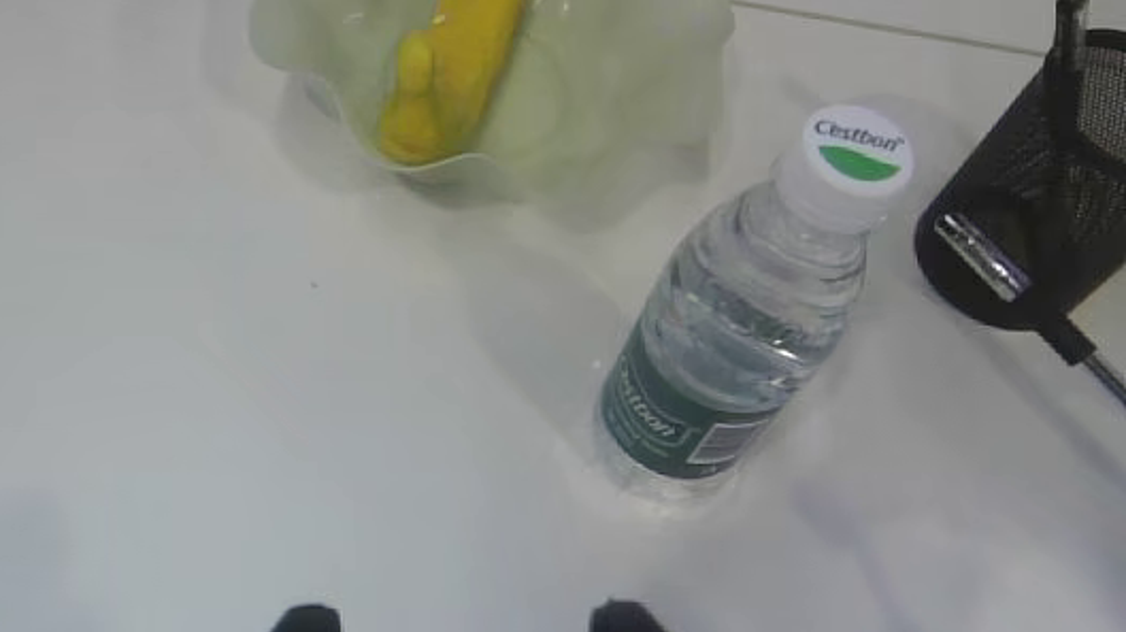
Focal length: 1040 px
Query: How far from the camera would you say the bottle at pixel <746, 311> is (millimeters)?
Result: approx. 313 mm
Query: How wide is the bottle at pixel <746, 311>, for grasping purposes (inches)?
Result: approx. 2.2 in
